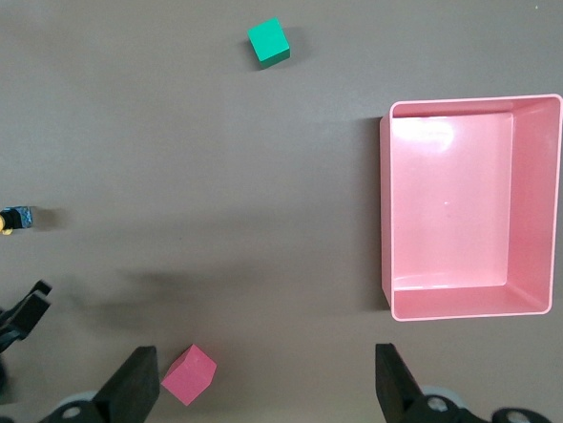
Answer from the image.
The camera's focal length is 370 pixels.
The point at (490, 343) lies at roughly 66 cm from the camera.
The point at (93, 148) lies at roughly 63 cm from the camera.
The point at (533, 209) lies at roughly 57 cm from the camera.
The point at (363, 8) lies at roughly 58 cm from the camera.
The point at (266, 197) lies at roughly 63 cm from the camera.
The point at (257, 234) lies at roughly 64 cm from the camera.
